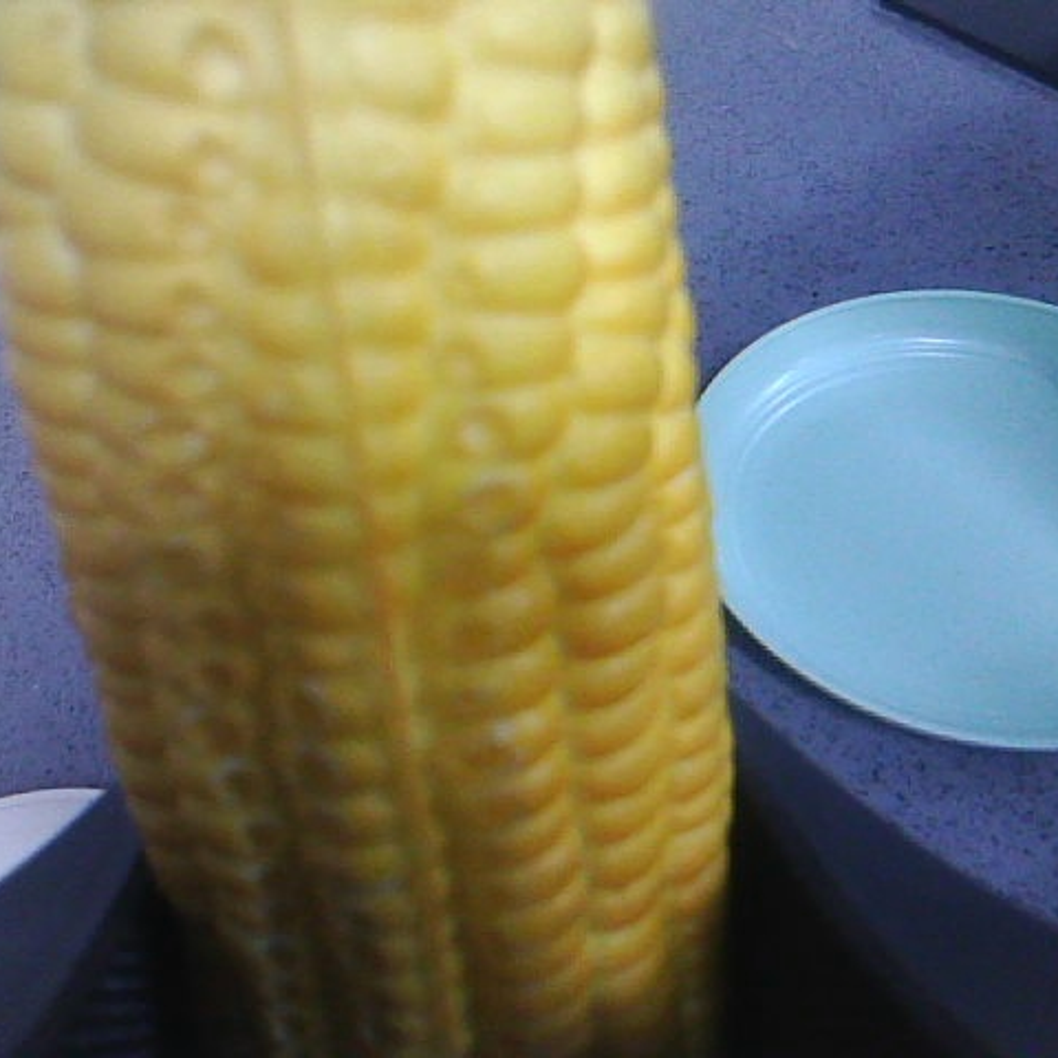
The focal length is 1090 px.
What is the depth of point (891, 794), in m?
0.34
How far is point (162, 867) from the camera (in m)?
0.08
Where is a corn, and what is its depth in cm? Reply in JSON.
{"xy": [336, 258], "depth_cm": 6.0}
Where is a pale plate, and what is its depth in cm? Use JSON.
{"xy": [948, 468], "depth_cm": 40.7}
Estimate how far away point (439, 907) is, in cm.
7.7
